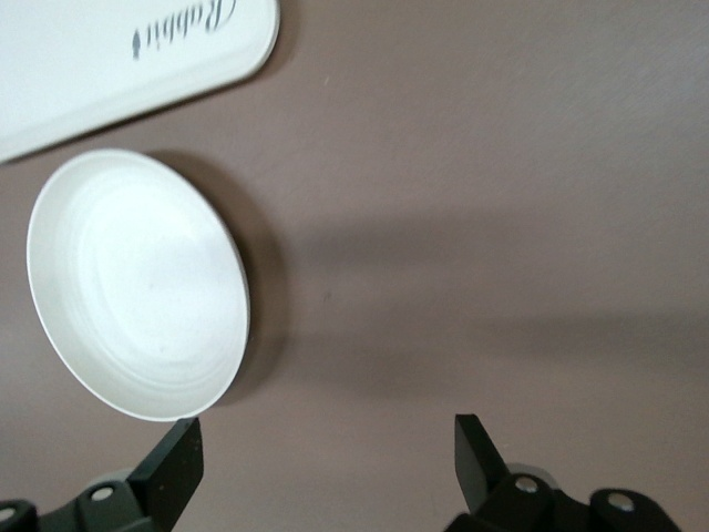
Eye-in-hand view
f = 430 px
depth at point <178, 453> (inches):
5.1
camera depth of point <116, 333> (inches):
13.7
Euclidean the plate at <133, 283>–point <500, 89> (inches):
11.4
point <468, 160> vs the plate at <133, 283> nearer camera:
point <468, 160>
true distance point <178, 453> to point <520, 395> (inches):
7.5
distance from point <675, 384> to point <468, 160> (inches):
6.2
